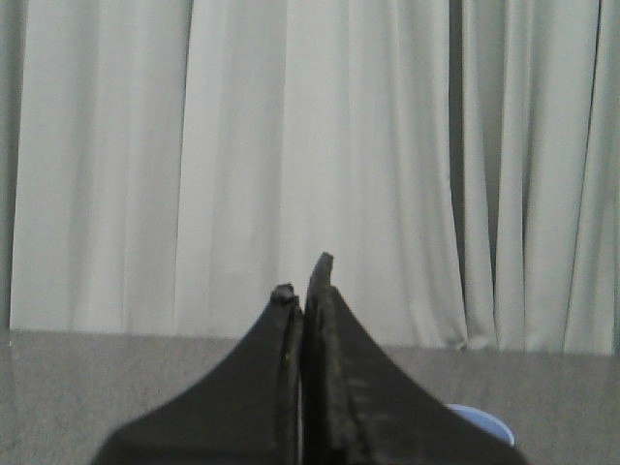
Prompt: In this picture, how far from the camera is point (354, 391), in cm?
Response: The depth of point (354, 391) is 7.2 cm.

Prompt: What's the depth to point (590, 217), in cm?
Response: Point (590, 217) appears at a camera distance of 83.6 cm.

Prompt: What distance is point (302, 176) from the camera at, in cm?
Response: The range from the camera to point (302, 176) is 84.6 cm.

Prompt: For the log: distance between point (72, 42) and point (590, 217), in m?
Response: The segment joining point (72, 42) and point (590, 217) has a length of 0.936 m.

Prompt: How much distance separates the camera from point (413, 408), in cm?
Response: From the lens, point (413, 408) is about 6.9 cm away.

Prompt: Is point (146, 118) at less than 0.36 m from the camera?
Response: no

